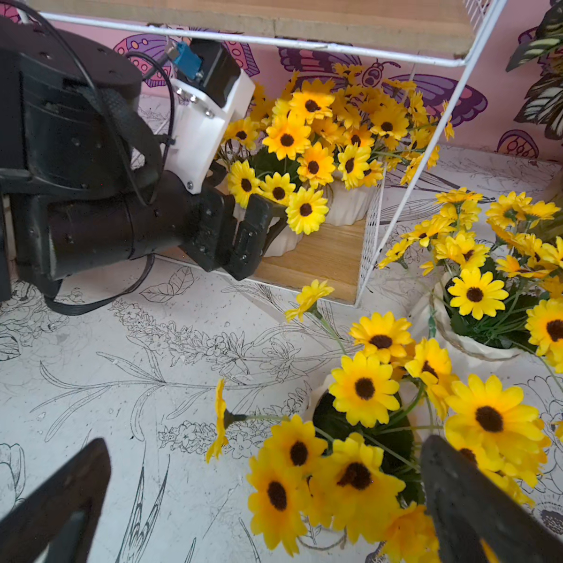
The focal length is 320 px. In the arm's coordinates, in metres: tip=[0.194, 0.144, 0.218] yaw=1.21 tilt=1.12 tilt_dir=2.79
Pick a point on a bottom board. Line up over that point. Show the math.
Bottom board: pixel (319, 253)
Where the gripper would land: (269, 484)
Error right in the picture ≈ 0.062 m
Error up in the picture ≈ 0.253 m
Picture right, in the arm's axes = (cos(yaw), sin(yaw)) = (cos(1.21), sin(1.21)) = (0.353, 0.936)
Picture up, in the arm's axes = (-sin(yaw), cos(yaw)) = (-0.936, 0.353)
Move = error right · picture right + error up · picture up = 0.062 · (0.353, 0.936) + 0.253 · (-0.936, 0.353) = (-0.215, 0.147) m
New position = tip + move = (0.194, 0.144) + (-0.215, 0.147) = (-0.021, 0.291) m
Length of the move = √((-0.215)² + 0.147²) = 0.260 m
Lined up to begin with (within 0.02 m)? 0.260 ≥ 0.02, so no
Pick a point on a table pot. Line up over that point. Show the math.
Table pot: pixel (363, 390)
Where the gripper would land: (269, 484)
Error right in the picture ≈ 0.055 m
Error up in the picture ≈ 0.047 m
Picture right, in the arm's axes = (cos(yaw), sin(yaw)) = (cos(1.21), sin(1.21)) = (0.353, 0.936)
Picture up, in the arm's axes = (-sin(yaw), cos(yaw)) = (-0.936, 0.353)
Move = error right · picture right + error up · picture up = 0.055 · (0.353, 0.936) + 0.047 · (-0.936, 0.353) = (-0.025, 0.068) m
New position = tip + move = (0.194, 0.144) + (-0.025, 0.068) = (0.169, 0.212) m
Length of the move = √((-0.025)² + 0.068²) = 0.072 m
Lined up to begin with (within 0.02 m)? 0.072 ≥ 0.02, so no
